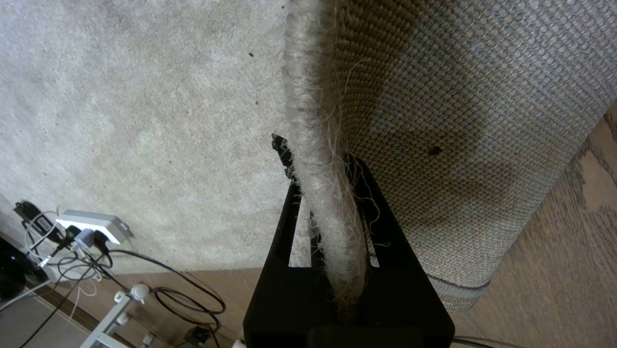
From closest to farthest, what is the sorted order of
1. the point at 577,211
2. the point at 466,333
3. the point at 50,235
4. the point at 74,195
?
the point at 577,211 < the point at 466,333 < the point at 74,195 < the point at 50,235

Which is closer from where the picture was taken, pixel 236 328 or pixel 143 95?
pixel 143 95

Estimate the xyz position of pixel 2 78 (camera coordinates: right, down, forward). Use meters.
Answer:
(-0.446, -0.139, 0.474)

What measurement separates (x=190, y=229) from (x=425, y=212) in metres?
0.472

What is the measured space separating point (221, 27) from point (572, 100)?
0.834ft

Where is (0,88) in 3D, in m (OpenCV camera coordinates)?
(-0.471, -0.130, 0.497)

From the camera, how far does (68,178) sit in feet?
1.990

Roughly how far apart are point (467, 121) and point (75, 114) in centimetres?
51.5

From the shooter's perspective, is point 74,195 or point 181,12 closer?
point 181,12

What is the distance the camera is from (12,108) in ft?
1.706

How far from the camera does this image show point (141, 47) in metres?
0.334

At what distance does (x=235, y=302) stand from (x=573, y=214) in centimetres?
61.9

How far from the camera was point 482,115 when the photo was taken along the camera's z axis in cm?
12.9

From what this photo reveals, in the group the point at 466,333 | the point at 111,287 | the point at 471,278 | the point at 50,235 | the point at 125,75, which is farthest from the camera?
the point at 111,287

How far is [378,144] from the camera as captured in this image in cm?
13.8

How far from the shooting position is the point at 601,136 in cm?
22.9

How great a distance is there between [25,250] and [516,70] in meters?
1.518

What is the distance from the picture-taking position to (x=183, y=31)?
0.302m

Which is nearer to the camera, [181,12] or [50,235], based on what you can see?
[181,12]

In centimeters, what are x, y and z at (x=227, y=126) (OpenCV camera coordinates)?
(-8.8, -5.1, 36.0)

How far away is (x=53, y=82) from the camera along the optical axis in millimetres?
432

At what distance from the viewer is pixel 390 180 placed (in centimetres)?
15.1

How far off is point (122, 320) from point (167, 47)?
117.4 cm
